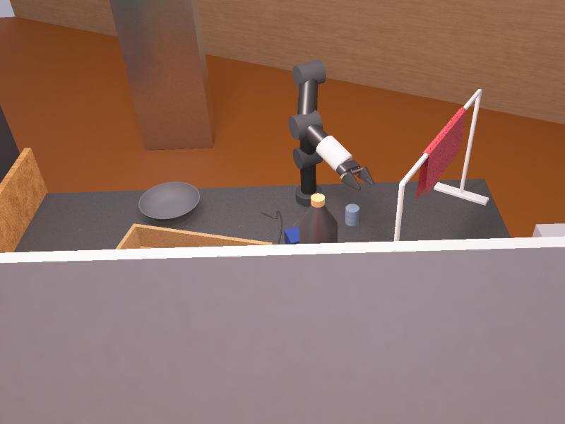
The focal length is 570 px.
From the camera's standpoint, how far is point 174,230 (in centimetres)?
153.7

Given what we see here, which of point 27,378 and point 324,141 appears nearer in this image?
point 27,378

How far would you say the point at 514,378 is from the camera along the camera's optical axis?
91.9cm

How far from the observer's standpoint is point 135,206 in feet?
5.754

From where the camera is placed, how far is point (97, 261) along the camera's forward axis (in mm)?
766

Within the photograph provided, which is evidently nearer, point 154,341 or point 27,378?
point 154,341

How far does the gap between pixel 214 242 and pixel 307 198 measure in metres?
0.332

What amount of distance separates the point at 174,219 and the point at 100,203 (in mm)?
294

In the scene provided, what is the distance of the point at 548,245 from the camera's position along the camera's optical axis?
2.434 ft

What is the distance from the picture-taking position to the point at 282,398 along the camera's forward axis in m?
0.962

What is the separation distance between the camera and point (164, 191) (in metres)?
1.767

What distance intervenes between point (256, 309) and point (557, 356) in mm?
478

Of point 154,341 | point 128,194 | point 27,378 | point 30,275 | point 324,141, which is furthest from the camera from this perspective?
point 128,194

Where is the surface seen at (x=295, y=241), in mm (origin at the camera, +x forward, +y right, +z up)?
(1501, 35, -78)

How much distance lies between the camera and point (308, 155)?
1.607 m

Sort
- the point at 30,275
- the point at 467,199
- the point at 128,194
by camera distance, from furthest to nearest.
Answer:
the point at 128,194 → the point at 467,199 → the point at 30,275

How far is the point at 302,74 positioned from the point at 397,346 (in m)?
0.790

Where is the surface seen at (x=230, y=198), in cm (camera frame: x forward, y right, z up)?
(176.3, -16.1, 4.3)

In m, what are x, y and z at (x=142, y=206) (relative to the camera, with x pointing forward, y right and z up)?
(1.697, -0.420, 0.016)

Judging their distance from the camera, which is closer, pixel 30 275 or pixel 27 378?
pixel 30 275

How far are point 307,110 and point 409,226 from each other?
0.464 meters

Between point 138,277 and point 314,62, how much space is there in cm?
85.9

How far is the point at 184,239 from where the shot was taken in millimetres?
1540
